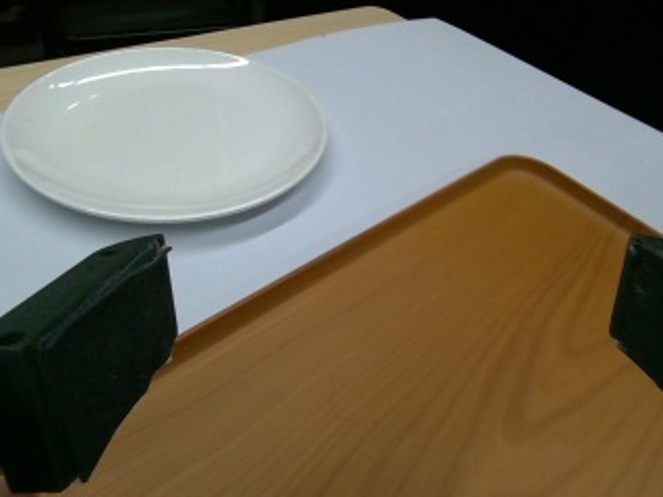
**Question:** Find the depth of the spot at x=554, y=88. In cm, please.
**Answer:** about 46.6cm

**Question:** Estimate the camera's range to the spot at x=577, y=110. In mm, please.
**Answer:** about 438mm

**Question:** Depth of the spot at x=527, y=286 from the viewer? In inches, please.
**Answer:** about 10.2in

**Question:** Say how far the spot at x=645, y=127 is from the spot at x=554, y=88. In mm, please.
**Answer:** about 99mm

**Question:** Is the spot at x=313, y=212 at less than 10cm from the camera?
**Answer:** no

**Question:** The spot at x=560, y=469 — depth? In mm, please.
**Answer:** about 189mm

